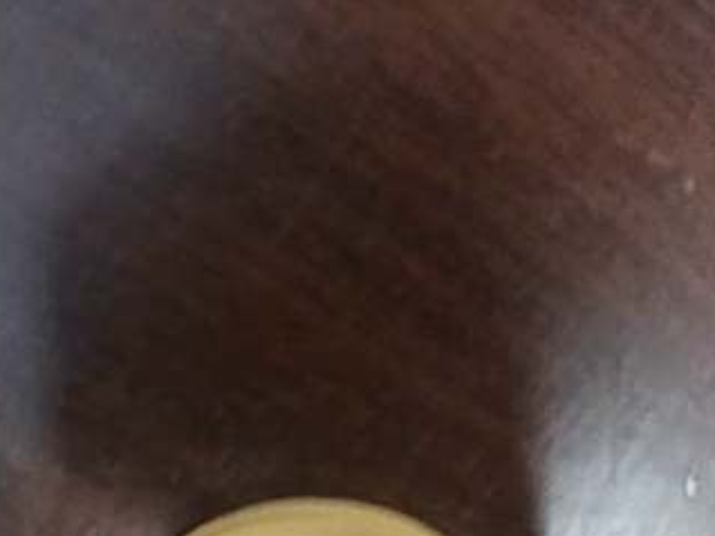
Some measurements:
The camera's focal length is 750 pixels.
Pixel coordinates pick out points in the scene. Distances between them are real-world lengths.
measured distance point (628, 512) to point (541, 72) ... 6 centimetres.
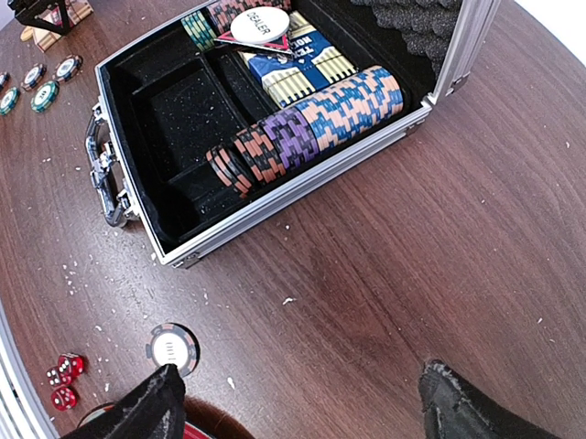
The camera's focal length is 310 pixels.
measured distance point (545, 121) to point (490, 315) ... 20 centimetres.
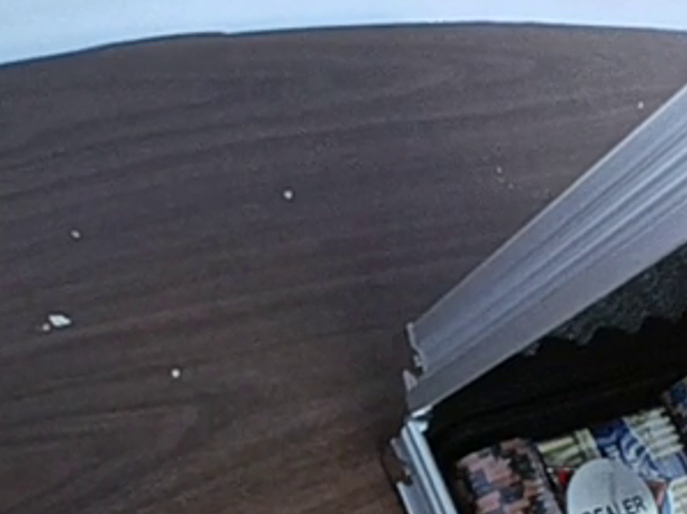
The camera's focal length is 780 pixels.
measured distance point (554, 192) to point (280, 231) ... 19 centimetres.
